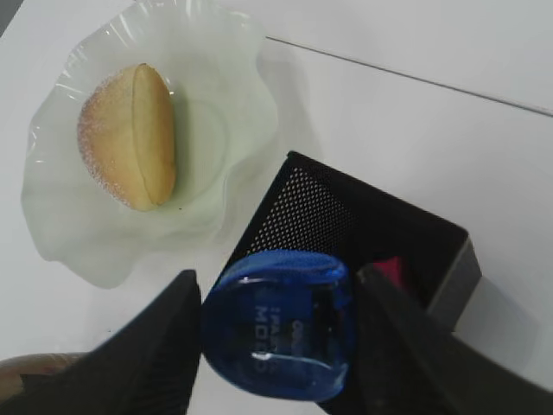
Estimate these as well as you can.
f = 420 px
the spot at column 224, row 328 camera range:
11.0 centimetres.
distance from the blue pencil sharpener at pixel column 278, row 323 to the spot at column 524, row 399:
5.8 centimetres.
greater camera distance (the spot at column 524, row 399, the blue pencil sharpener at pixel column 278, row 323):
The blue pencil sharpener at pixel column 278, row 323.
